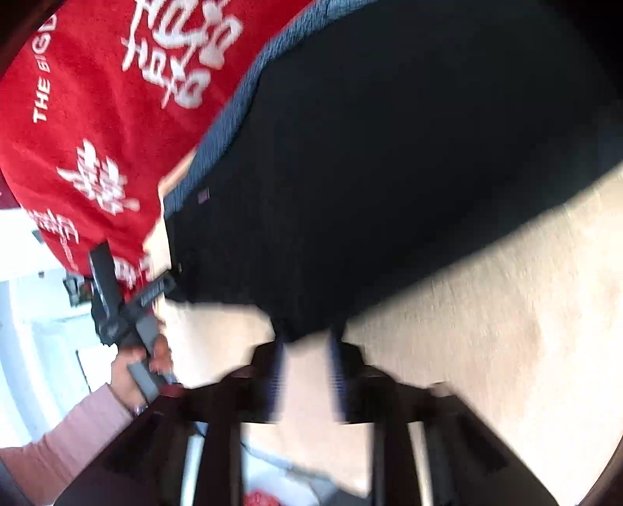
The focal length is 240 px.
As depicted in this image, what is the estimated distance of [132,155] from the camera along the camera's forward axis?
0.970 feet

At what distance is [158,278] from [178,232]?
0.081 m

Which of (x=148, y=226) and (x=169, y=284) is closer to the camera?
(x=169, y=284)

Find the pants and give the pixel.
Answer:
(389, 175)

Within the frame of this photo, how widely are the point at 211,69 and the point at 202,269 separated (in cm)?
22.5

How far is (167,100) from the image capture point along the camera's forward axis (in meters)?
0.205

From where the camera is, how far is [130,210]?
451 mm

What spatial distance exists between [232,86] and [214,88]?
21 mm

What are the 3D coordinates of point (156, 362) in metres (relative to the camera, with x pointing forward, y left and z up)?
(0.252, 0.198, -0.130)

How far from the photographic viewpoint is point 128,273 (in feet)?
2.434

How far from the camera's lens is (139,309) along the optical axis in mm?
223

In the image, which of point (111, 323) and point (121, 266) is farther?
point (121, 266)

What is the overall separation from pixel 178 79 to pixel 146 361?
0.341 meters

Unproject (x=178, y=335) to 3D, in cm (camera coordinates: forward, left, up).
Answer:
(42.7, 26.2, -14.7)

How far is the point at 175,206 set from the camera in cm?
30.9

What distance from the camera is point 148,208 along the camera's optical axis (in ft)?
1.498

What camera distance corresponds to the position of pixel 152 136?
0.871 ft

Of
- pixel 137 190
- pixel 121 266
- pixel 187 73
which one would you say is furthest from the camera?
pixel 121 266
